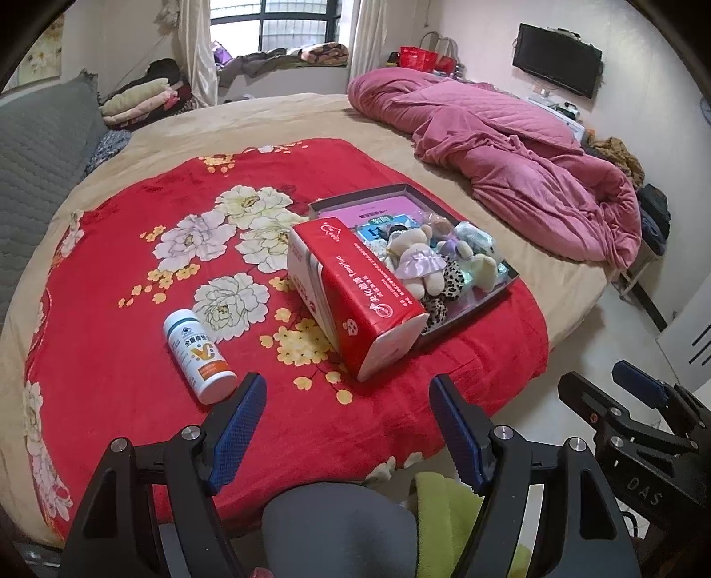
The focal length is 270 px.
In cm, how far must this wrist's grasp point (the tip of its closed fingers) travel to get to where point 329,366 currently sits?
17.1

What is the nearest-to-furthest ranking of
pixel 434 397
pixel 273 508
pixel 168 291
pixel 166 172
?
pixel 434 397, pixel 273 508, pixel 168 291, pixel 166 172

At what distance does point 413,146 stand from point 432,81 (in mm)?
496

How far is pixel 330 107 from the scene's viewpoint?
44.63 inches

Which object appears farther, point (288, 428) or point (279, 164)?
point (279, 164)

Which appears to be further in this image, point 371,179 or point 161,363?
point 371,179

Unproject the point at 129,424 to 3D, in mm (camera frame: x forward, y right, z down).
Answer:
(214, -253, 138)

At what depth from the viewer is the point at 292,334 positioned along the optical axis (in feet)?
1.048

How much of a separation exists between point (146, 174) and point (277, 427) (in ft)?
2.782

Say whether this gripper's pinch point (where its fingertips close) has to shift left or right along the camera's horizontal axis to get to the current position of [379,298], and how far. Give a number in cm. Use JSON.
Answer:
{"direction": "right", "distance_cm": 2.7}

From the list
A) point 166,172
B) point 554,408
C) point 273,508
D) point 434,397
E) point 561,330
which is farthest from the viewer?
point 554,408

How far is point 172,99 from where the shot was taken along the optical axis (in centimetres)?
113.4

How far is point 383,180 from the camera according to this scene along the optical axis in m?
0.591

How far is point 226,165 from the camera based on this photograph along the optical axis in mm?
576

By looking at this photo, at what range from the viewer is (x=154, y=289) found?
1.121ft

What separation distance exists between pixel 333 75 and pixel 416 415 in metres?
3.343

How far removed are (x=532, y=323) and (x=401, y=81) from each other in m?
1.063

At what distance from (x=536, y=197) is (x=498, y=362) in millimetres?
424

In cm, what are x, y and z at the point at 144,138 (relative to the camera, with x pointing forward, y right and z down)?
(89.3, -103.9, -83.4)

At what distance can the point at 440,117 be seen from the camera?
68.3cm

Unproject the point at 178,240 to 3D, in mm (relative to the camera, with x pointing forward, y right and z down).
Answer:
(416, -311, -114)

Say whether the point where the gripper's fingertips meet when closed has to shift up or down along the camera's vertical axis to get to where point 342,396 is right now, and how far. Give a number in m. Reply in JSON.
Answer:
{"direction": "down", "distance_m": 0.058}

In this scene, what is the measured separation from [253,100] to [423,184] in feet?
4.455

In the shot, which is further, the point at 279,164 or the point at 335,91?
the point at 335,91

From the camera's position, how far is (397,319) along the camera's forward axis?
0.247 metres

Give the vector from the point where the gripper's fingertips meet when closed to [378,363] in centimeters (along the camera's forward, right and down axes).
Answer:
(14.9, 2.9, 2.6)

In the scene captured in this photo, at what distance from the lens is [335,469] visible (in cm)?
22.4
